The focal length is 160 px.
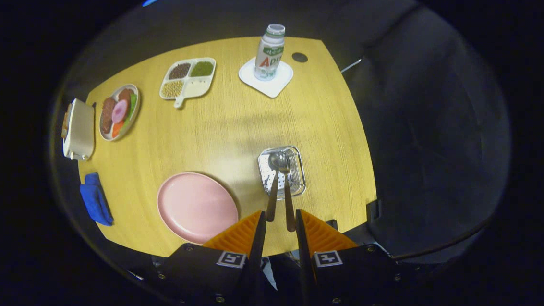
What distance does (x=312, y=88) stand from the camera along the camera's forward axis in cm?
41.8

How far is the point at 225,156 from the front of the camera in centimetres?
35.9

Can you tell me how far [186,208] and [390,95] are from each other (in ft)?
2.70

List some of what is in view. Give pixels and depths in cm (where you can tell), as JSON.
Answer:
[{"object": "yellow wood-grain table", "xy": [241, 122], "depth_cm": 37.6}, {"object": "white square coaster", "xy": [272, 88], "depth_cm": 39.4}, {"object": "folded blue cloth", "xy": [95, 199]}]

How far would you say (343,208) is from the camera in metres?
0.38

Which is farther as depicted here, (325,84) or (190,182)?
(325,84)

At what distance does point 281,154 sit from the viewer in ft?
1.17

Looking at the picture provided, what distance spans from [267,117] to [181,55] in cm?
44.3

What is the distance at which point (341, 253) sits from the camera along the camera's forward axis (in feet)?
0.20

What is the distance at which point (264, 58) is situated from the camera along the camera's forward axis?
0.959 feet

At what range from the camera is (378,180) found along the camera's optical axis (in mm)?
563

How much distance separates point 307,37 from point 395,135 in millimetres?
587

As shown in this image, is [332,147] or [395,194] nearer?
[332,147]

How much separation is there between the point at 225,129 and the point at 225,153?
0.07 metres

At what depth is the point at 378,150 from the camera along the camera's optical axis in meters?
0.59

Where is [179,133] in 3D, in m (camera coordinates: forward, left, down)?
(0.349, 0.236, -0.055)

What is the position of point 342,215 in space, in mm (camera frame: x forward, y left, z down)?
(379, -195, 205)
